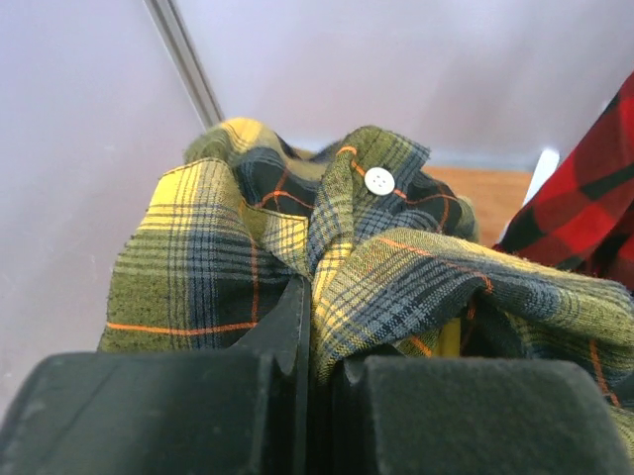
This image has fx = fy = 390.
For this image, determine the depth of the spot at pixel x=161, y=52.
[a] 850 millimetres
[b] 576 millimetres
b
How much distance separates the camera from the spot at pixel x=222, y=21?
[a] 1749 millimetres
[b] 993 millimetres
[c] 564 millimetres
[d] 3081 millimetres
c
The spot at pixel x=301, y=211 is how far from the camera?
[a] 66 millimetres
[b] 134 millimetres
b
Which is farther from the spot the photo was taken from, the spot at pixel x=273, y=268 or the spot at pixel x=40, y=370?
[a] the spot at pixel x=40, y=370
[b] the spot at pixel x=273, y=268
b
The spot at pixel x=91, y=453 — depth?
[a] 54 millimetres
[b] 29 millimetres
b
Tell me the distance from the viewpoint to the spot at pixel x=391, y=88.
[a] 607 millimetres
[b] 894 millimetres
a
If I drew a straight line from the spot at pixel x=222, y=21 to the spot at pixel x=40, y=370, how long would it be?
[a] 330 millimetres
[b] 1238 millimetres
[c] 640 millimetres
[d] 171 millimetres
c
